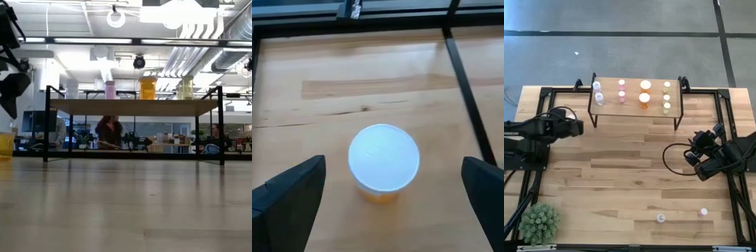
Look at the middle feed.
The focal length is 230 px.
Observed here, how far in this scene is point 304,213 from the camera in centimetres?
8.0

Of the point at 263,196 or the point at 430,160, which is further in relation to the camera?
the point at 430,160

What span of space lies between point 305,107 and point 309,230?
6.62 inches

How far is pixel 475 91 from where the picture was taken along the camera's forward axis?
0.256m

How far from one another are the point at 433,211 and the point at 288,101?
180mm

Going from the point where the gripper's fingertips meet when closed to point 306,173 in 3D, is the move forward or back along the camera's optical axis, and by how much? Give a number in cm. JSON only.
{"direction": "back", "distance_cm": 2.7}

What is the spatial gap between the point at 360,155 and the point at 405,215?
3.08 inches

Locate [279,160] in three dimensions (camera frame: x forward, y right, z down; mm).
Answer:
(208, -91, 31)

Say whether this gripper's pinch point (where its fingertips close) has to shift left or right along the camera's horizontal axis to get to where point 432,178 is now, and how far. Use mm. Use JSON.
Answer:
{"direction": "right", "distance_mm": 40}

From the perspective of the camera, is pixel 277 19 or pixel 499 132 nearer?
pixel 499 132

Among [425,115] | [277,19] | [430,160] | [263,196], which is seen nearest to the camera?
[263,196]

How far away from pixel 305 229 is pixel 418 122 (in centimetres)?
17.2

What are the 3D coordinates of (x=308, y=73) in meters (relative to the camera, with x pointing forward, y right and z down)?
(0.256, -0.079, -0.060)

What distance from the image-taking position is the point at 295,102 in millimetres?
238

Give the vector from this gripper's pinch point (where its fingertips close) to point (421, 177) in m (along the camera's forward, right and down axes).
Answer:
(0.099, 0.030, 0.027)

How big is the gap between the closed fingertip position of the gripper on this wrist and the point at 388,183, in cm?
3.7

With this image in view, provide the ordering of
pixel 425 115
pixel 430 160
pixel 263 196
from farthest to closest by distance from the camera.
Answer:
pixel 425 115 → pixel 430 160 → pixel 263 196

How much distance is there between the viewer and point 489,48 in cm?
28.8

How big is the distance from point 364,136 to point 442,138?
0.338ft

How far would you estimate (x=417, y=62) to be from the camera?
0.892ft

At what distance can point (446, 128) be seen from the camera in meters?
0.233

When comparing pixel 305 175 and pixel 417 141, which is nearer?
pixel 305 175

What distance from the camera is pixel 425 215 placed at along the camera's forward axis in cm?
19.3

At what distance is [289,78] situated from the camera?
0.826 feet

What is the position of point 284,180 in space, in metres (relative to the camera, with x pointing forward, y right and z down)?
(0.075, -0.031, 0.018)

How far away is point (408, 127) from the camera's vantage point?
0.231 meters

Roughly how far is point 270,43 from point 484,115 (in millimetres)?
263
